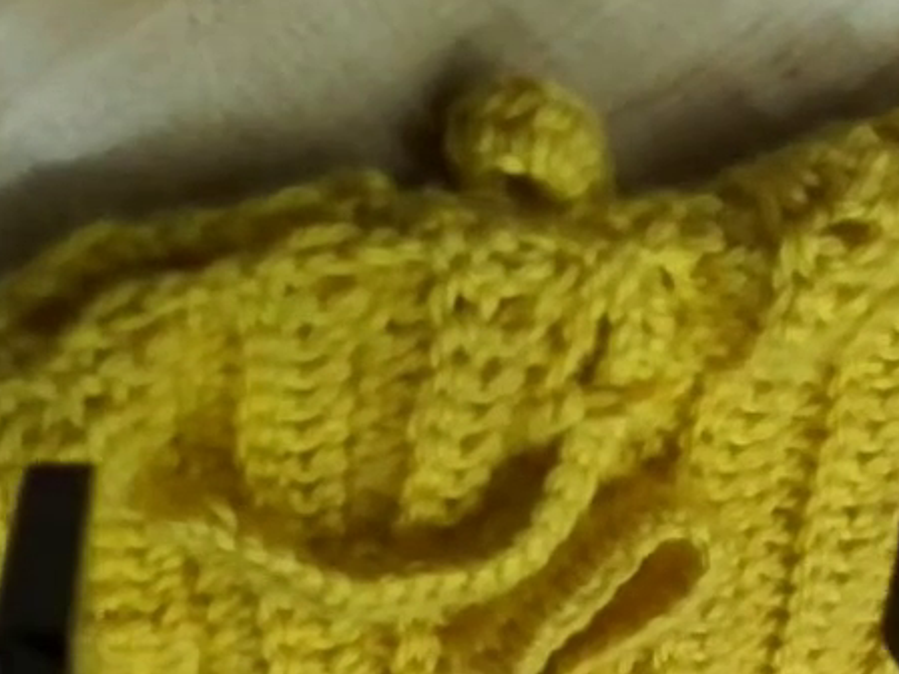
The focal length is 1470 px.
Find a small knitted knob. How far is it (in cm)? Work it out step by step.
Location: (528, 153)
Endpoints: (449, 127), (609, 152)
Apparent size = sqrt((609 - 449)^2 + (152 - 127)^2) = 162 px
True size ≈ 2.2 cm
Distance = focal length * true size / apparent size = 1470 * 2.2 / 162 = 20.0 cm
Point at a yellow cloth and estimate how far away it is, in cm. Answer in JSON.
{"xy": [512, 424], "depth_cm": 21.7}
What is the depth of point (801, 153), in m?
0.21
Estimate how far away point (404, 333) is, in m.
0.20
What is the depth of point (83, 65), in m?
0.19
